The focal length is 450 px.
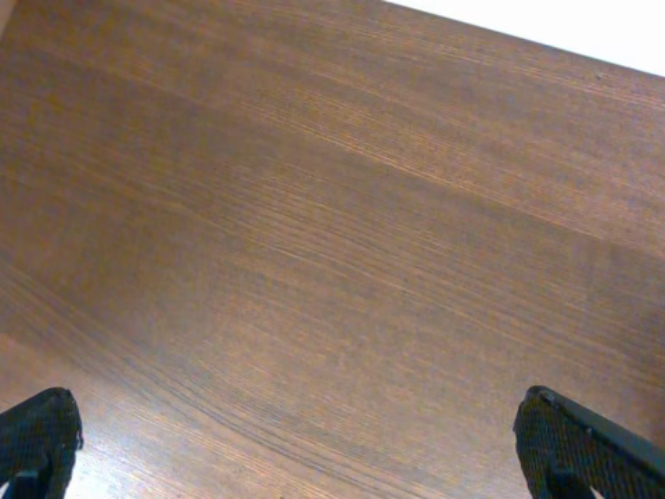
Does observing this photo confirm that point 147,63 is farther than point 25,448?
Yes

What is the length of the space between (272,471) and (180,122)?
0.330 m

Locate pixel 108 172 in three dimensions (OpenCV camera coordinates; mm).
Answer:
(-218, -75, 423)

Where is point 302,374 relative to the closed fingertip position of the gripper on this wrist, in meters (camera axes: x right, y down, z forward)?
(-0.019, 0.075, 0.296)

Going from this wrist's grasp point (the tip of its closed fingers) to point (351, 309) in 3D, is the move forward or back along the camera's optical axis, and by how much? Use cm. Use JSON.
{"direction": "forward", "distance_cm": 29.9}

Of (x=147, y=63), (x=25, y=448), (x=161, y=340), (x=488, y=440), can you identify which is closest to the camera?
(x=25, y=448)

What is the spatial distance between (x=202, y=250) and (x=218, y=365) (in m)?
0.105

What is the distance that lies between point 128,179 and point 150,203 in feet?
0.110

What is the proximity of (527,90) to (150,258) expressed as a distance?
37.2 centimetres

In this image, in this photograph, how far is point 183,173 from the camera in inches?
16.44

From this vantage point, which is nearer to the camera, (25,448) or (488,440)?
(25,448)

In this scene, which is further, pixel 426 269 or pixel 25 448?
pixel 426 269

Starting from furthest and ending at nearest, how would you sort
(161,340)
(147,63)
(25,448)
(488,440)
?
(147,63)
(161,340)
(488,440)
(25,448)

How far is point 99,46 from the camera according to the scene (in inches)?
17.24

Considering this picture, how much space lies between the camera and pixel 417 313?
390 millimetres

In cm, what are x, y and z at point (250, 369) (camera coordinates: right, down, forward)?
(-7.3, 10.6, 39.4)

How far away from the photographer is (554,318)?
0.383 meters

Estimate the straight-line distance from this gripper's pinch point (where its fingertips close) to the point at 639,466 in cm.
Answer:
5.8

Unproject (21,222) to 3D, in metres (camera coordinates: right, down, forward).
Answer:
(-0.309, -0.027, 0.424)

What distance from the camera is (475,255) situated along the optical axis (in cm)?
39.2

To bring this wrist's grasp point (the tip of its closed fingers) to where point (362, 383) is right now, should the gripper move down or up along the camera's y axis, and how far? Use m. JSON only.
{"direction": "down", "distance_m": 0.080}

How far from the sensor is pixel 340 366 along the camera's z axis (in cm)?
38.9

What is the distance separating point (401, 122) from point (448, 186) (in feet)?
0.234

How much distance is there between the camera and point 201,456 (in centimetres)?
38.9

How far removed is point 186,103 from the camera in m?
0.425

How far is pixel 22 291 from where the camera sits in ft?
1.367

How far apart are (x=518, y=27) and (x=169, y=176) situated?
0.342 m
